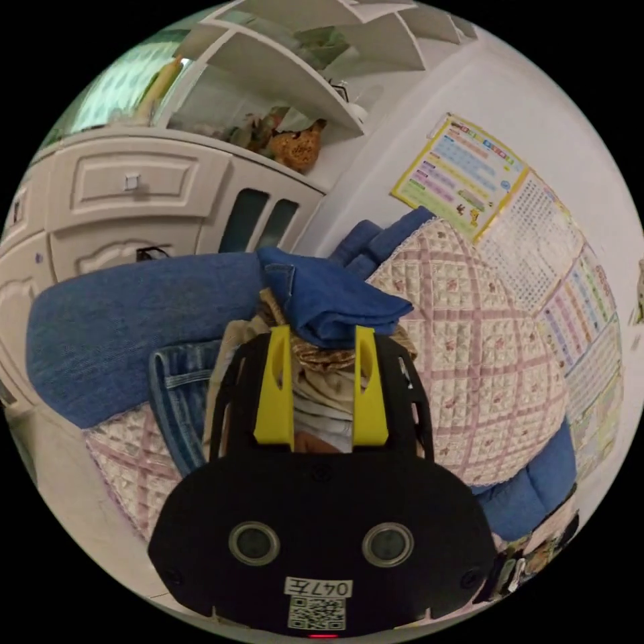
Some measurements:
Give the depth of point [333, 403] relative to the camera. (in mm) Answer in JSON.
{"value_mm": 346}

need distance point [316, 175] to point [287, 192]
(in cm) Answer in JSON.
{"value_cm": 31}

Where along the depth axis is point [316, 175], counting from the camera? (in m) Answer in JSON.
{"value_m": 1.06}

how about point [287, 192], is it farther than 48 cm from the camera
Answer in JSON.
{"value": true}

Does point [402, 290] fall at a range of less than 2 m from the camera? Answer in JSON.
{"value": true}

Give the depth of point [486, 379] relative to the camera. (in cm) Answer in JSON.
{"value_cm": 63}

